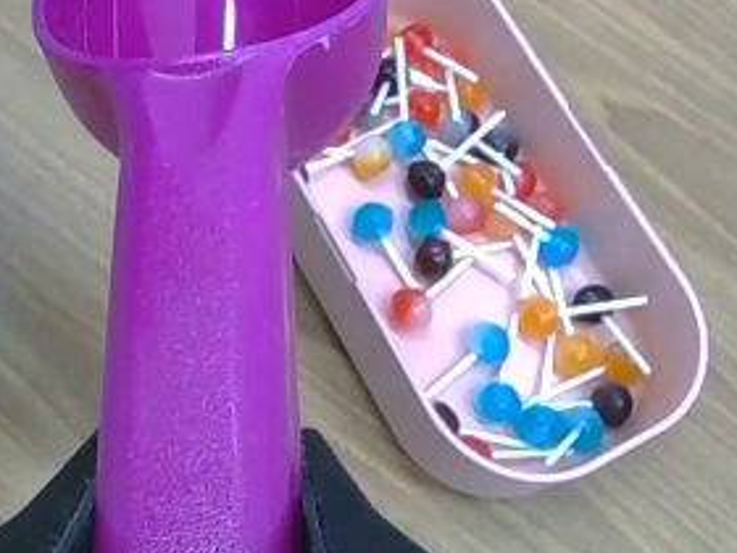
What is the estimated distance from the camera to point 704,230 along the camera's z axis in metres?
0.411

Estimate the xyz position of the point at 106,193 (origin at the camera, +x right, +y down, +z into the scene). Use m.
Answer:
(-0.091, -0.029, 0.354)

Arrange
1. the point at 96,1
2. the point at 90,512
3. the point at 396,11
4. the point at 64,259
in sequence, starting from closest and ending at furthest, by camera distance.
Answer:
1. the point at 90,512
2. the point at 96,1
3. the point at 64,259
4. the point at 396,11

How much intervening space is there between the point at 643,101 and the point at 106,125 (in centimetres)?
31.5

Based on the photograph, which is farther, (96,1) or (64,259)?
(64,259)

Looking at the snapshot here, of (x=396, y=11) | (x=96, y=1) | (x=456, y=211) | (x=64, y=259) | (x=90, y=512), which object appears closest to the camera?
(x=90, y=512)

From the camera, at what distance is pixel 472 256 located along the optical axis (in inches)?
14.50

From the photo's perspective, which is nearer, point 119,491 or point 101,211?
point 119,491

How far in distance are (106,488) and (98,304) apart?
0.234m

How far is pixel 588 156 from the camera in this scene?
360 mm

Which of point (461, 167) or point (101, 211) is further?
point (461, 167)

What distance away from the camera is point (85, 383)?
327 mm

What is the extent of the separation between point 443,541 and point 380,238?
0.341 ft

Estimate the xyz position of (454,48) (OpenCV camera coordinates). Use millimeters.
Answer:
(31, -84, 394)

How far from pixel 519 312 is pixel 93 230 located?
0.150 meters

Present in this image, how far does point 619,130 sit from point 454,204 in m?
0.089

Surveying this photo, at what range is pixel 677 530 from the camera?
1.181 feet

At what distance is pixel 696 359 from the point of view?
1.110 ft

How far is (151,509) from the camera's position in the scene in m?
0.110

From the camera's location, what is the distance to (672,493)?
365 mm

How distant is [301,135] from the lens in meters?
0.159

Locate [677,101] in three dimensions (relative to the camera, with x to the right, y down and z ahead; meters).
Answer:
(0.122, -0.070, 0.432)

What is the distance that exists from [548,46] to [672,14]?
0.199 ft
